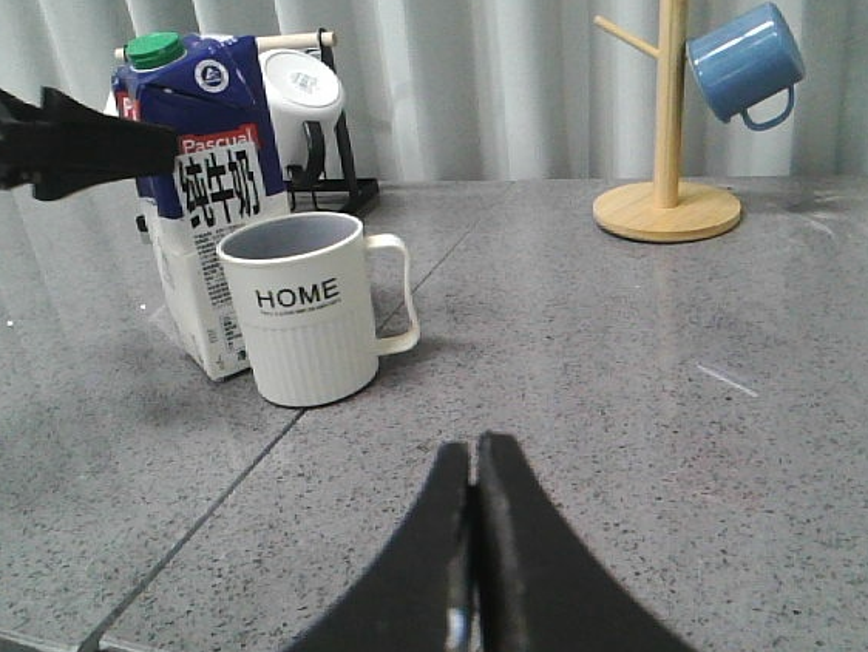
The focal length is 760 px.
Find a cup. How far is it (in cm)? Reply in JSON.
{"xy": [297, 268], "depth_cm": 41.1}
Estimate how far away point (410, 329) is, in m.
0.50
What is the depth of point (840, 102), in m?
0.75
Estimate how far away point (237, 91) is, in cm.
44.7
